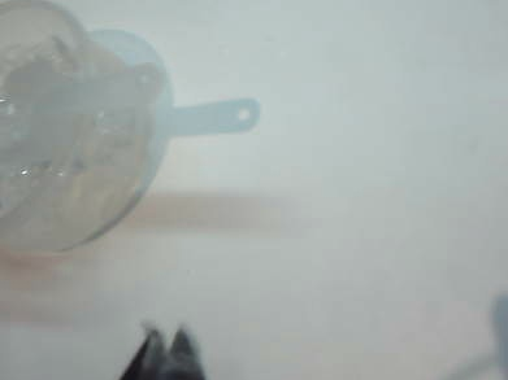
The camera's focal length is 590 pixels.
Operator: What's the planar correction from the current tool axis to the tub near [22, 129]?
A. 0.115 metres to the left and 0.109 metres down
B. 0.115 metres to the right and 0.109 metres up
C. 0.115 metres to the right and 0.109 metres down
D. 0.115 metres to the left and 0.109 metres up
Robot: A
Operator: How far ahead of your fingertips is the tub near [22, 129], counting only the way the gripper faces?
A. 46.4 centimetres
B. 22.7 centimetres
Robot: B
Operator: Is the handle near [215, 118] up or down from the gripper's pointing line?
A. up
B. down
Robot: B
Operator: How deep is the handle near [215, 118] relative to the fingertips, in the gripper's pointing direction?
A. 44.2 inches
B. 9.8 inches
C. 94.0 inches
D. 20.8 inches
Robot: B
